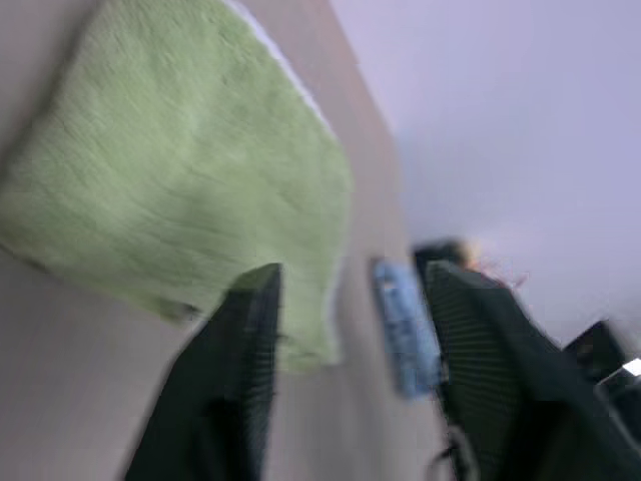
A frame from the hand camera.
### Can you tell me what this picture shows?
A blurry, tilted view past dark gripper fingers shows a light green towel lying on a grey-brown surface, with a blue and white patterned item and some dark objects near a pale wall.

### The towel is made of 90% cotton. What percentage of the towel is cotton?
90%

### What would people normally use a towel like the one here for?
Drying or wiping things

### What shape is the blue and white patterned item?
It looks roughly like a narrow rectangle.

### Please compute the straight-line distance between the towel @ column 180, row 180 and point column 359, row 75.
60.8 centimeters

